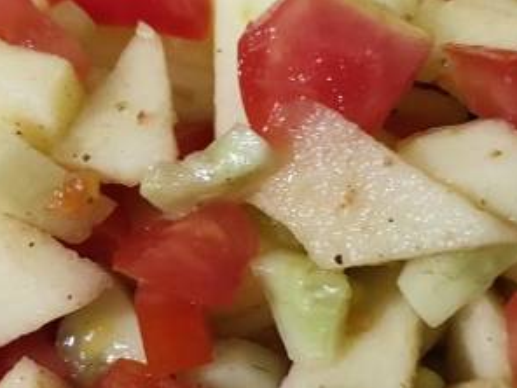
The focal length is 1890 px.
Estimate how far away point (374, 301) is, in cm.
21.9
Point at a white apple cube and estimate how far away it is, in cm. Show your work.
Position in the image: (369, 200)
Endpoints: (271, 175), (516, 242)
Apparent span = √((516 - 271)² + (242 - 175)²) = 254 px
Actual span ≈ 2.8 cm
Distance = focal length × actual span / apparent span = 1890 × 2.8 / 254 = 20.8 cm
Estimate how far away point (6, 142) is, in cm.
21.9
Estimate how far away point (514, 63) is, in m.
0.220
